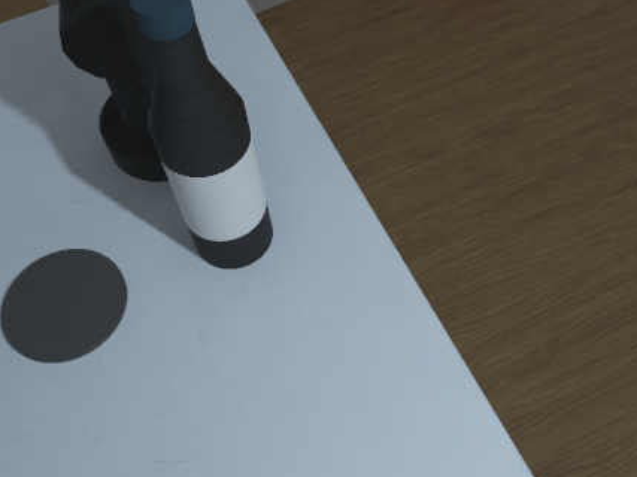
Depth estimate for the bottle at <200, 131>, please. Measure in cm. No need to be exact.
The camera is 45 cm from the bottle at <200, 131>.
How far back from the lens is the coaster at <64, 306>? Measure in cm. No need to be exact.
The depth is 56 cm.
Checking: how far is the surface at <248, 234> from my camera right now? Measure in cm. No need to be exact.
Around 54 cm.
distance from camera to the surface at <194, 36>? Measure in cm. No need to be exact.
Maybe 41 cm.
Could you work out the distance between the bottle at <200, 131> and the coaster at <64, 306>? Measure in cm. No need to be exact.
Best guess: 20 cm.
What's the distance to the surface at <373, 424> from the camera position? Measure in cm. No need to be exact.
Estimated at 50 cm.
